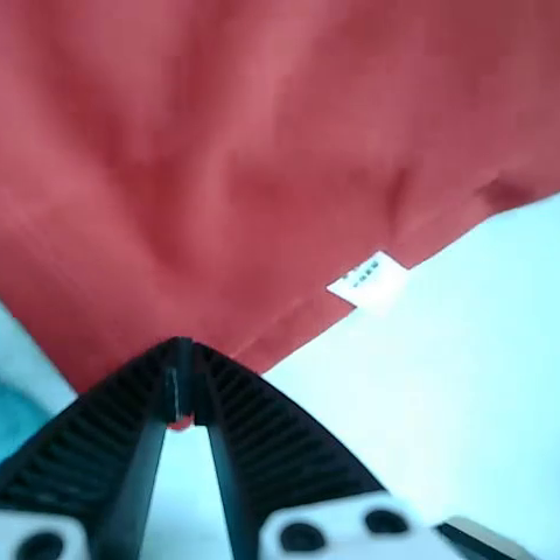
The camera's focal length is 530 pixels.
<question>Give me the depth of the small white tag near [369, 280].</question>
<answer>0.135 meters</answer>
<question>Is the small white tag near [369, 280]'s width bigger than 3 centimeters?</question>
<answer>No</answer>
